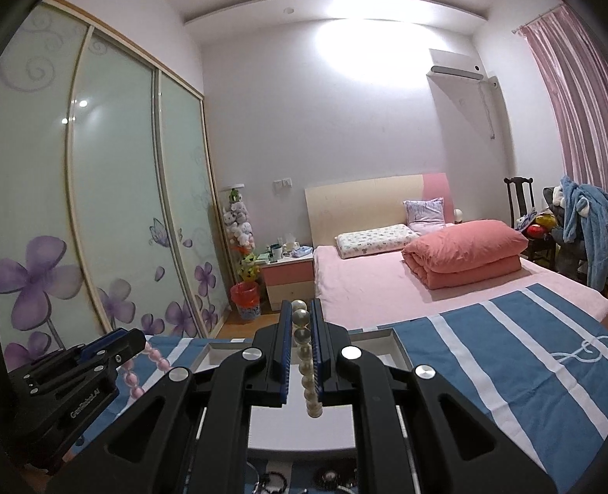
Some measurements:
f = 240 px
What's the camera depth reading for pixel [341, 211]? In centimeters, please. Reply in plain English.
That's 216.4 centimetres.
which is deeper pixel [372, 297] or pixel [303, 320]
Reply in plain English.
pixel [372, 297]
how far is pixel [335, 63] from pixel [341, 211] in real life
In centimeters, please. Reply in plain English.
About 157.0 centimetres apart.
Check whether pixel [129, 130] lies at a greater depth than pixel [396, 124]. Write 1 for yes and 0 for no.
0
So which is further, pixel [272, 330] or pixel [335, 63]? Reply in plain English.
That would be pixel [335, 63].
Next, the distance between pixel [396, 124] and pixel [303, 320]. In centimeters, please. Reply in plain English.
Close to 245.1 centimetres.
